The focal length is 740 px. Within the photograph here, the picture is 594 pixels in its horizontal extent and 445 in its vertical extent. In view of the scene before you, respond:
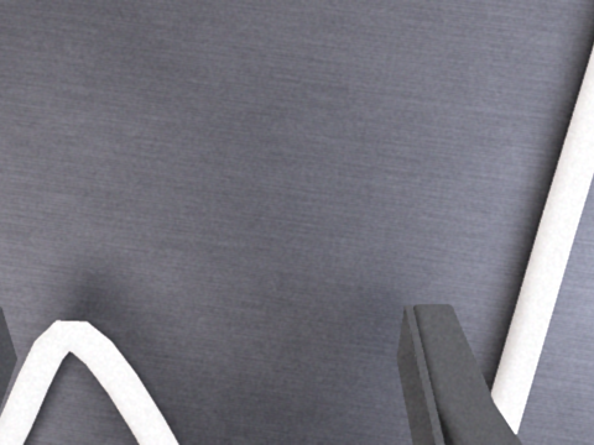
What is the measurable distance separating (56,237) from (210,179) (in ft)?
0.10

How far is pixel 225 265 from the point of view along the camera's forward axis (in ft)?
0.46

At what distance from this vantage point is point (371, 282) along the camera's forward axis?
5.51 inches

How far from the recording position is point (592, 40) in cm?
13.9

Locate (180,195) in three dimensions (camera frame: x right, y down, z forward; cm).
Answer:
(-2.2, -0.5, 13.9)

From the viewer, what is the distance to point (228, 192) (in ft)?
0.46

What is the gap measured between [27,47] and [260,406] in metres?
0.08

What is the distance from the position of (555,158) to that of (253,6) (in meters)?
0.06

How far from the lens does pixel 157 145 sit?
0.456ft

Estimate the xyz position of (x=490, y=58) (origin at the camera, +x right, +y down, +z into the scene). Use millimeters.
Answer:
(36, -31, 139)

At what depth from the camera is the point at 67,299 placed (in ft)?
0.46

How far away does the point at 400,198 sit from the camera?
13.9cm

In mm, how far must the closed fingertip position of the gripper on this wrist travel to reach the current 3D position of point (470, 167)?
59

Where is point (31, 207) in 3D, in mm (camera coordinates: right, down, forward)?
(-51, -3, 139)

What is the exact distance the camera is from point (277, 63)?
0.14 metres

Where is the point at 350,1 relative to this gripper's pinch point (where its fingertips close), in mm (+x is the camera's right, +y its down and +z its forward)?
(25, -59, 19)

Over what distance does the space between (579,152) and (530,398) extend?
0.153ft

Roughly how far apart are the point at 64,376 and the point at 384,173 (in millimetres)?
73

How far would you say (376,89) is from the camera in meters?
0.14

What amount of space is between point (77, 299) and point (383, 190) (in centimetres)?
6.2
